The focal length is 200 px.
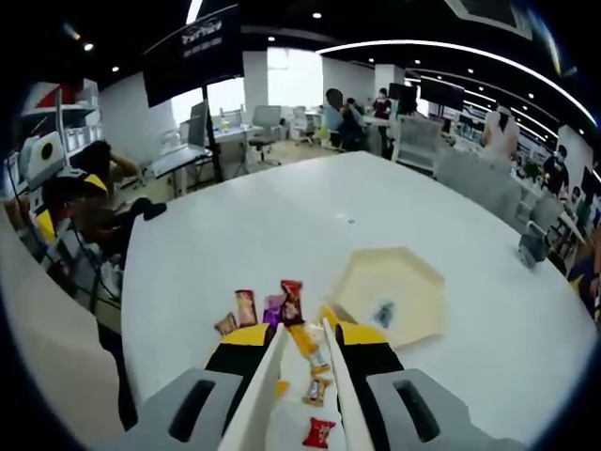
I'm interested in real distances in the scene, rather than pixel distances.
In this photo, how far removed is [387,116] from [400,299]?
4485 mm

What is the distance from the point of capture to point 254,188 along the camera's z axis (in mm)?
672

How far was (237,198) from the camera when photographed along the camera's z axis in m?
0.61

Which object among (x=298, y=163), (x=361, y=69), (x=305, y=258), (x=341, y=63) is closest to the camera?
(x=305, y=258)

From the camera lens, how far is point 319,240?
17.59 inches

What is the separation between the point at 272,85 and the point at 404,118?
3920 mm

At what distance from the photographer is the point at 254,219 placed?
1.687ft

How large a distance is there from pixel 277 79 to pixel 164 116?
2824 millimetres

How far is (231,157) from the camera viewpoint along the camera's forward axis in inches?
96.51

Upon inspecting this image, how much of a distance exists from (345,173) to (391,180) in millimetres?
191

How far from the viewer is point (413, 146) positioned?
161.4 centimetres

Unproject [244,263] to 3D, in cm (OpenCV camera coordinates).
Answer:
(-12.0, 6.3, 38.9)

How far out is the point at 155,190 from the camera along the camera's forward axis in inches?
105.71

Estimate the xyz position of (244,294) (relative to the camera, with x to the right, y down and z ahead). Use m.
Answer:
(-0.100, 0.105, 0.314)

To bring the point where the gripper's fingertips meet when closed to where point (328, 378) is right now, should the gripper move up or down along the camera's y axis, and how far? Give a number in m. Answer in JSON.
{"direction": "down", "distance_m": 0.141}

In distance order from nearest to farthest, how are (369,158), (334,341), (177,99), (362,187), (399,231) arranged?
(334,341) < (399,231) < (362,187) < (369,158) < (177,99)

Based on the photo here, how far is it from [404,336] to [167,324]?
392 millimetres

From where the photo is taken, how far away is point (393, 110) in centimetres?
303.9

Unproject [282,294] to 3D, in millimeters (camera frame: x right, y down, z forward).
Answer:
(-36, 102, 314)

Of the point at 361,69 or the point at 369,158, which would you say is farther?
the point at 361,69

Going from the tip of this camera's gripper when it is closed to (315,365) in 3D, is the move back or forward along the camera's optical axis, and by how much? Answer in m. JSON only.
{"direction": "forward", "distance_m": 0.101}

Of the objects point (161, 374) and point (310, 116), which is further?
point (310, 116)

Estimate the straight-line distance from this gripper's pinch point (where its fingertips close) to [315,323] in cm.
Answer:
17.4

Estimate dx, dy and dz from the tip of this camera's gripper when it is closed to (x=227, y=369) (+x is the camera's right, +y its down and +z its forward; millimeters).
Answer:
(-40, -4, -70)

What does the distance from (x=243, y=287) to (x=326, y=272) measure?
15.6cm

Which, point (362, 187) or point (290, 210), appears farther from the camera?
point (362, 187)

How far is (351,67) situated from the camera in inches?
173.81
